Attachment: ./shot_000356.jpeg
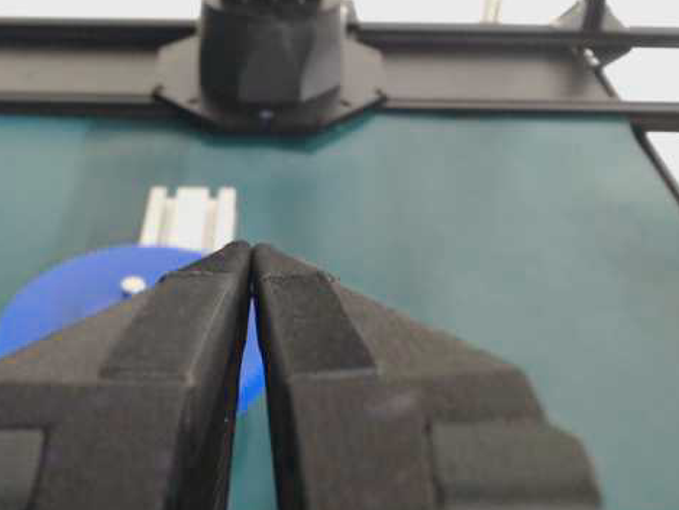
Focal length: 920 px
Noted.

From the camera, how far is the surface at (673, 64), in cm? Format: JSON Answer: {"estimate_cm": 104.9}
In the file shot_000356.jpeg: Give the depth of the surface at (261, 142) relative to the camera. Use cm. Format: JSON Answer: {"estimate_cm": 77.9}
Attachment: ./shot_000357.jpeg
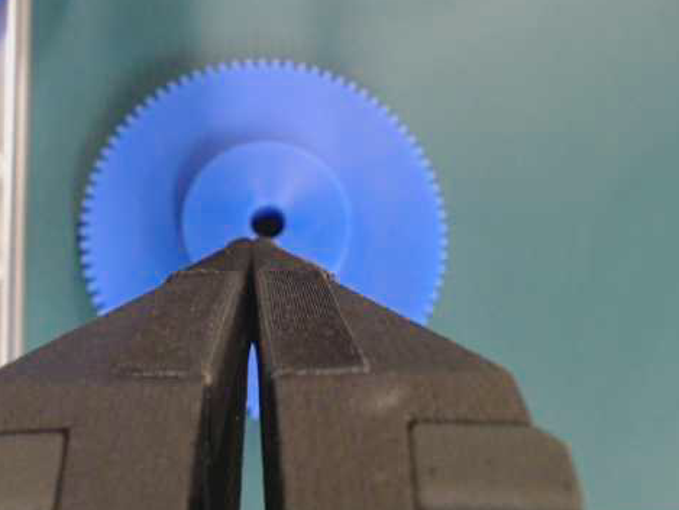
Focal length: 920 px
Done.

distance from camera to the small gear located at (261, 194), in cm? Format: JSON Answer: {"estimate_cm": 30.5}
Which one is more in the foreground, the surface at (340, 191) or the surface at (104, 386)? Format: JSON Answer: {"estimate": "surface at (104, 386)"}
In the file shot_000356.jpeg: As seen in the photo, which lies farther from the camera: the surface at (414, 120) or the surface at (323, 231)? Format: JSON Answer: {"estimate": "surface at (414, 120)"}
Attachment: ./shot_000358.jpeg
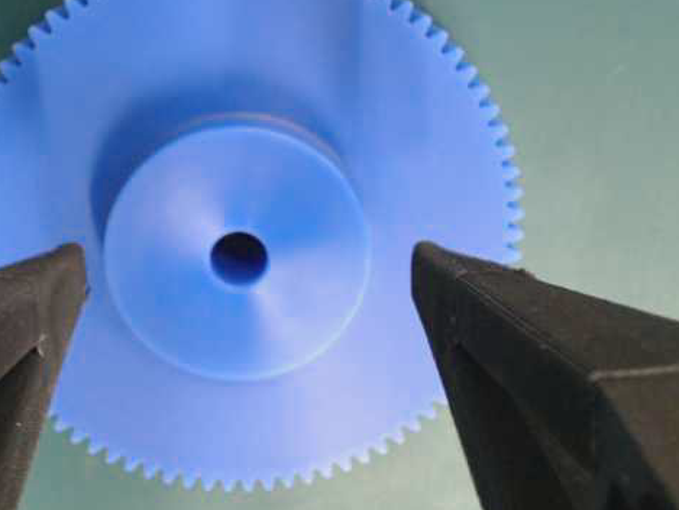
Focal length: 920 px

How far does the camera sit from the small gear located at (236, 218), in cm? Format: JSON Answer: {"estimate_cm": 18.9}
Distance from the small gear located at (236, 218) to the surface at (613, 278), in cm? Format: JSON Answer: {"estimate_cm": 9.5}
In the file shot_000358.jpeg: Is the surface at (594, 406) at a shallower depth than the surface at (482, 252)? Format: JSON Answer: {"estimate": true}
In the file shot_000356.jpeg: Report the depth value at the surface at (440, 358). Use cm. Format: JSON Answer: {"estimate_cm": 10.4}
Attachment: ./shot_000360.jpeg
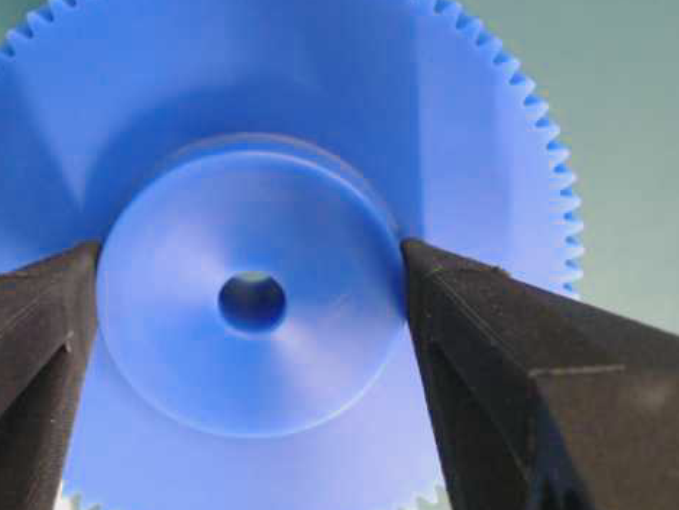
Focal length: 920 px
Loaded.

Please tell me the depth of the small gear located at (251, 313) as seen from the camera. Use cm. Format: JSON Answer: {"estimate_cm": 16.8}
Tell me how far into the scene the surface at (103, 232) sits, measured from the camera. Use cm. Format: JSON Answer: {"estimate_cm": 17.0}
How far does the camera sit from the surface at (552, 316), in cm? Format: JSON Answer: {"estimate_cm": 11.6}
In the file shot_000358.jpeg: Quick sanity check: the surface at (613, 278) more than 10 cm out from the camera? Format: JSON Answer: {"estimate": true}
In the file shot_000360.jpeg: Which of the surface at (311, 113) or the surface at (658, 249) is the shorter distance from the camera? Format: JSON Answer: {"estimate": "surface at (311, 113)"}
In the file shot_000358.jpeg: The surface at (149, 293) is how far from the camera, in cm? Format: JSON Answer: {"estimate_cm": 19.3}
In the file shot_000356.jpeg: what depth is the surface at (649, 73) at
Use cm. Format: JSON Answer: {"estimate_cm": 105.1}
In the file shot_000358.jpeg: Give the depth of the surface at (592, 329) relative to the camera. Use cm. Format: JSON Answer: {"estimate_cm": 11.3}
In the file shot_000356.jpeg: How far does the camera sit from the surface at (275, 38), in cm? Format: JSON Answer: {"estimate_cm": 75.0}
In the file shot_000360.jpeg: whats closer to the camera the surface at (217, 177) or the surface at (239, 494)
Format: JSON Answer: {"estimate": "surface at (217, 177)"}
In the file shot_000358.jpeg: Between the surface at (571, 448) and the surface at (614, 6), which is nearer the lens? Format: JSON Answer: {"estimate": "surface at (571, 448)"}
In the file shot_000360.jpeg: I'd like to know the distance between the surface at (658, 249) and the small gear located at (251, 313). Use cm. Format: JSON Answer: {"estimate_cm": 17.4}
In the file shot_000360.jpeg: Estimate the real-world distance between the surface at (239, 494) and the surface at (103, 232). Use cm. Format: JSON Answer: {"estimate_cm": 5.9}
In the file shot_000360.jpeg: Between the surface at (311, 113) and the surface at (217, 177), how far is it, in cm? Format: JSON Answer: {"estimate_cm": 2.4}
